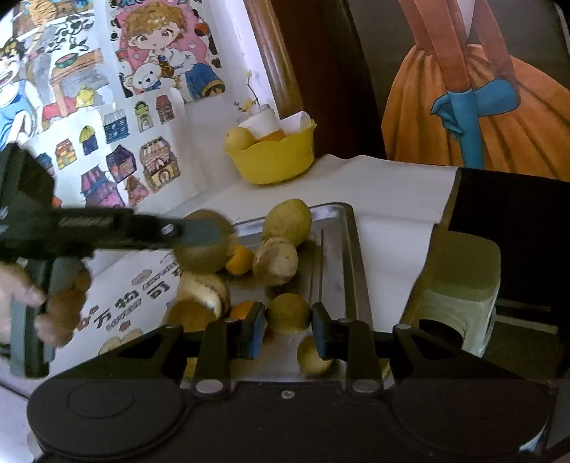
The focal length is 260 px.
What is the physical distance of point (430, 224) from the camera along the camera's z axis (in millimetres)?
274

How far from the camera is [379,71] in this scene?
0.583 m

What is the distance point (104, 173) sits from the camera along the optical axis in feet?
1.317

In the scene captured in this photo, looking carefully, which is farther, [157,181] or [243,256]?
[157,181]

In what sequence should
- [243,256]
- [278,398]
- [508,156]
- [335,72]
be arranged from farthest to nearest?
[335,72] → [508,156] → [243,256] → [278,398]

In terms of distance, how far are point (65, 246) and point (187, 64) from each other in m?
0.552

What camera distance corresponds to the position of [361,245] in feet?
0.959

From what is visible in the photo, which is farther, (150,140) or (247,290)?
(150,140)

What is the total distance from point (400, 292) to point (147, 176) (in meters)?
0.494

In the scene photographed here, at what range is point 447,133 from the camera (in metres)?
0.573

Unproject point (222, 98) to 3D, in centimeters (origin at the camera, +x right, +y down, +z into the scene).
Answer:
(-15.8, -35.9, 56.2)

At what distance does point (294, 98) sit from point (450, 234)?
548 millimetres

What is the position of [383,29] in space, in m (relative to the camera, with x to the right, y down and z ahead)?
(0.253, -0.571, 0.493)

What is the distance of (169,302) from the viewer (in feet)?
0.976

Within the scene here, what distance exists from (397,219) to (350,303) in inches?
6.25

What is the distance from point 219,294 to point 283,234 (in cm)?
10.0

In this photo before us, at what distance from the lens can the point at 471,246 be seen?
578mm

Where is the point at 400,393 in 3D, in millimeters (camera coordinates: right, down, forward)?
(26, 34, 51)

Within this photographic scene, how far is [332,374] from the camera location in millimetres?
167

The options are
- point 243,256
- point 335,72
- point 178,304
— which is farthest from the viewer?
point 335,72

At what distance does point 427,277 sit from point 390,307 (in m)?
0.059

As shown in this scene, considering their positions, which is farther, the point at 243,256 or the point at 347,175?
the point at 347,175

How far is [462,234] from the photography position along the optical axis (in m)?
0.626
